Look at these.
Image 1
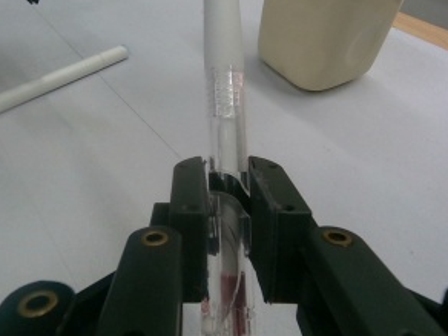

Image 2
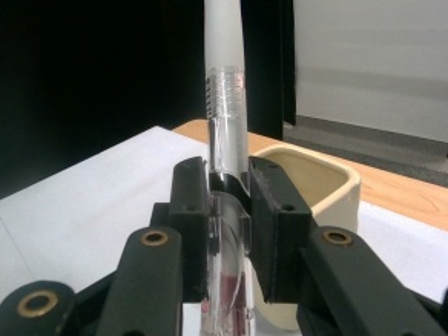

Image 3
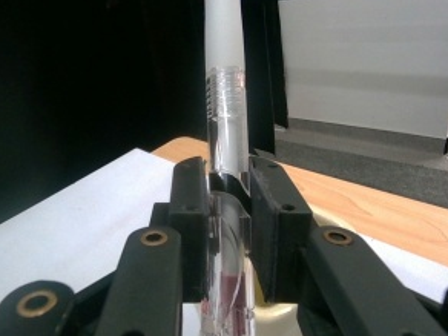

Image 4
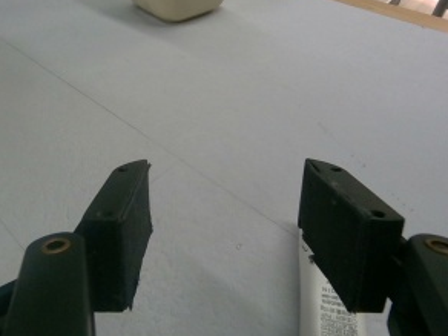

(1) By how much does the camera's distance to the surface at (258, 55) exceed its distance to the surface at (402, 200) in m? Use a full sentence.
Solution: Along the optical axis, the surface at (258, 55) is offset behind the surface at (402, 200) by 0.096 m.
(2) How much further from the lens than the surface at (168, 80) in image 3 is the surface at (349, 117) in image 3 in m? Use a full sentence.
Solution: Along the depth axis, the surface at (349, 117) in image 3 lies beyond the surface at (168, 80) in image 3 by 0.327 m.
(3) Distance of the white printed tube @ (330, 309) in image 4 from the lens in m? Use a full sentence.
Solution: The white printed tube @ (330, 309) in image 4 sits 0.120 m from the camera.
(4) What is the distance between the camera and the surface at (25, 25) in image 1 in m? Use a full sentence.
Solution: The z-distance from the camera to the surface at (25, 25) in image 1 is 0.320 m.
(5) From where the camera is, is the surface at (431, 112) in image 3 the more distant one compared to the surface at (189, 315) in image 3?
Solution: yep
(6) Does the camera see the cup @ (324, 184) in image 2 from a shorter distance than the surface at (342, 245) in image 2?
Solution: nope
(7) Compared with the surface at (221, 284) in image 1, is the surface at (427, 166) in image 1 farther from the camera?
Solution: yep
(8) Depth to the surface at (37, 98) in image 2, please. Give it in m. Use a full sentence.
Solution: From the lens, the surface at (37, 98) in image 2 is about 0.973 m away.
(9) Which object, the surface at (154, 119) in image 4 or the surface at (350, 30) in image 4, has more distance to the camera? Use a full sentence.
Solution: Out of the surface at (154, 119) in image 4 and the surface at (350, 30) in image 4, the one further from the camera is the surface at (350, 30) in image 4.
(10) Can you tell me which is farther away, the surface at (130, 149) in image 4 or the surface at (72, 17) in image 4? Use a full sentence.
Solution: Of the surface at (130, 149) in image 4 and the surface at (72, 17) in image 4, the more distant from the viewpoint is the surface at (72, 17) in image 4.
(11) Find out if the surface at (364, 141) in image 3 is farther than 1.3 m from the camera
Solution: yep
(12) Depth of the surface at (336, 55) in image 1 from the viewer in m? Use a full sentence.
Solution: The surface at (336, 55) in image 1 appears at a camera distance of 0.249 m.
